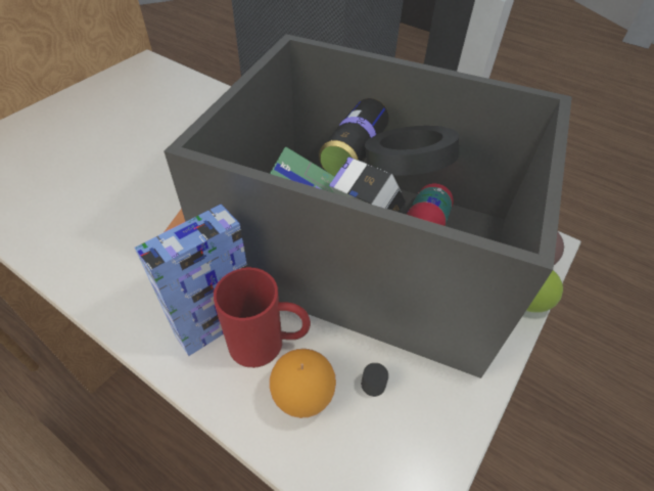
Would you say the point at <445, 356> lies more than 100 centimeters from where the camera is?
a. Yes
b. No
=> b. No
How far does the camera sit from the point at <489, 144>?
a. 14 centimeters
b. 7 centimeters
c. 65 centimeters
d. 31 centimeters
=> c. 65 centimeters
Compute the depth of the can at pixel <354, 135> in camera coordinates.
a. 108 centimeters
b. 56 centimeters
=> b. 56 centimeters
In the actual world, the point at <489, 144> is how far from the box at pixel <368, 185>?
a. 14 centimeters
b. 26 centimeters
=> b. 26 centimeters
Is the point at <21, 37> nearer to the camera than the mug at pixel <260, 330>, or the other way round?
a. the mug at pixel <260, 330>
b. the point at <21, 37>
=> a. the mug at pixel <260, 330>
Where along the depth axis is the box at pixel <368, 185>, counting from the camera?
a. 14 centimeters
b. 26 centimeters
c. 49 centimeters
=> c. 49 centimeters
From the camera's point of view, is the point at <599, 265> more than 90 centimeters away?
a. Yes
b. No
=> a. Yes
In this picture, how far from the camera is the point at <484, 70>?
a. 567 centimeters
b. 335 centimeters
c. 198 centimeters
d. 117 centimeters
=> c. 198 centimeters
